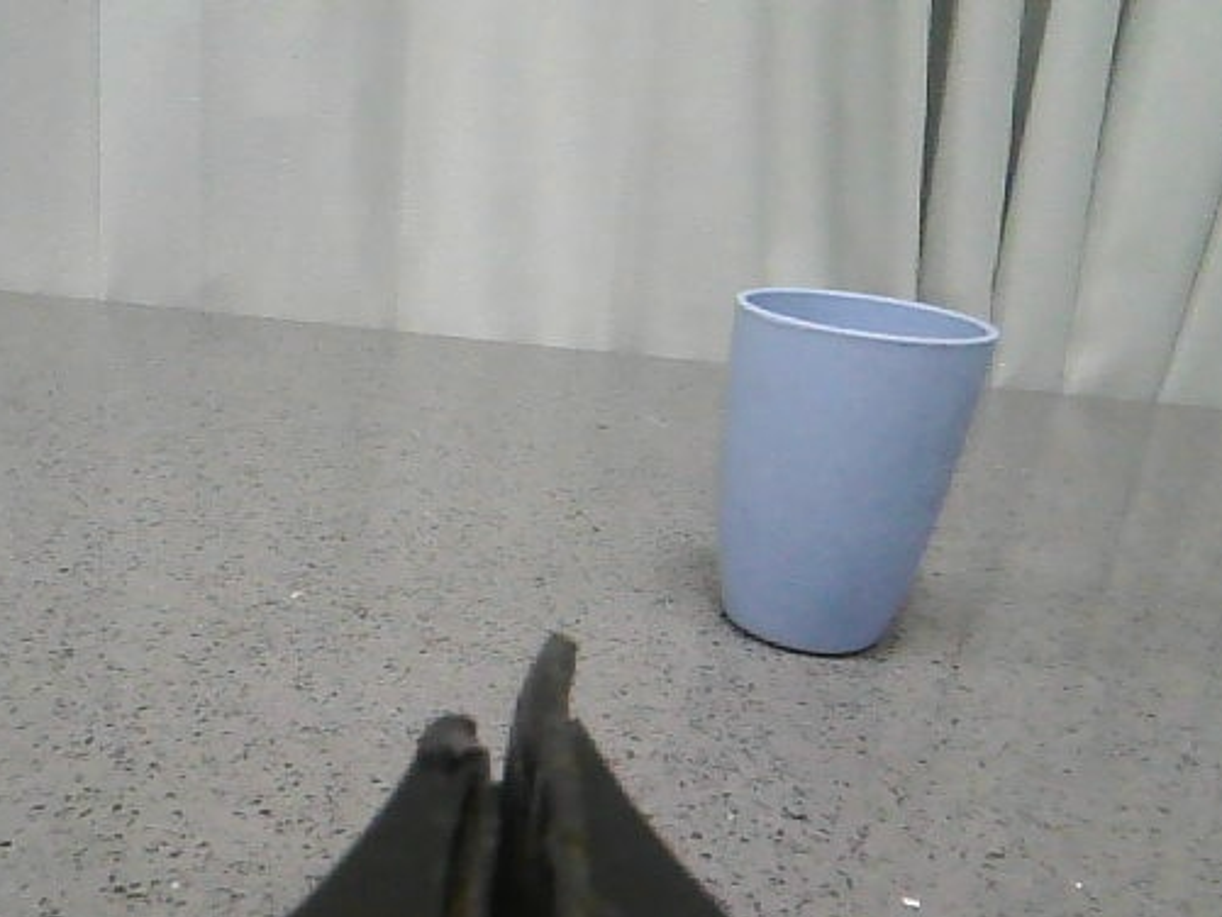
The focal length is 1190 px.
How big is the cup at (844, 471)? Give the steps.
Real size ≈ 12.2 cm
Endpoints: (819, 653), (870, 296)
Size in pixels = √((870 − 819)² + (653 − 296)²) = 361 px
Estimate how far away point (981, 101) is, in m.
0.735
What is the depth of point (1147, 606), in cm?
45.8
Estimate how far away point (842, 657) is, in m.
0.387
